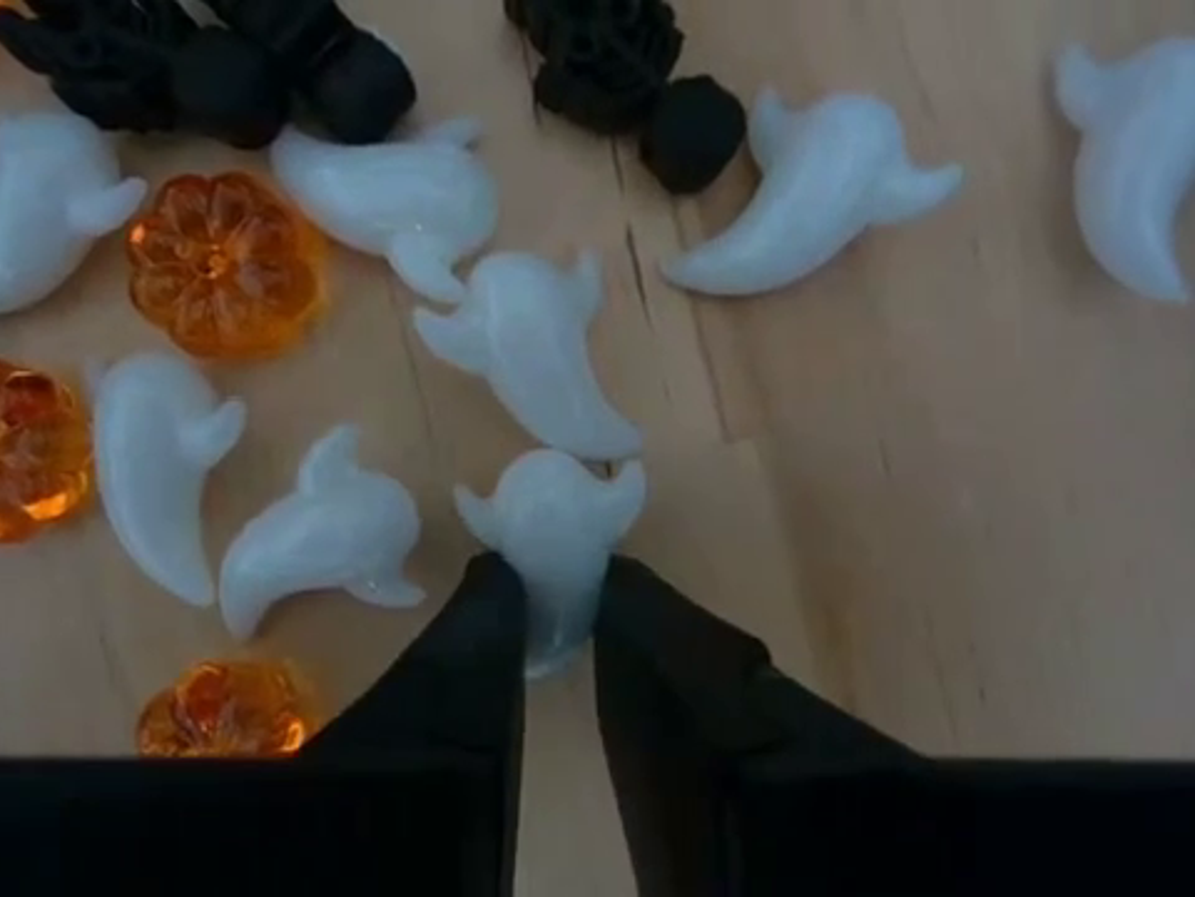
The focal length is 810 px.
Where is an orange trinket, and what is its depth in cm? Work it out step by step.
Position in the image: (235, 711)
Edges: (145, 708), (312, 708)
Size in the image = 312 - 145 = 167 px
True size ~ 2.2 cm
Distance from the camera = focal length * true size / size in the image = 810 * 2.2 / 167 = 10.7 cm
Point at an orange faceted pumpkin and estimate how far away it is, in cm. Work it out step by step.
Position in the image: (225, 245)
Edges: (132, 271), (323, 262)
Size in the image = sqrt((323 - 132)**2 + (271 - 262)**2) = 191 px
True size ~ 2.3 cm
Distance from the camera = focal length * true size / size in the image = 810 * 2.3 / 191 = 9.8 cm
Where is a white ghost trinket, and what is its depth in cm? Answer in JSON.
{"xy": [1163, 110], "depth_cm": 10.2}
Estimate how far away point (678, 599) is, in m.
0.089
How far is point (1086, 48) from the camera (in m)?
0.105
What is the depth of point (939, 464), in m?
0.109
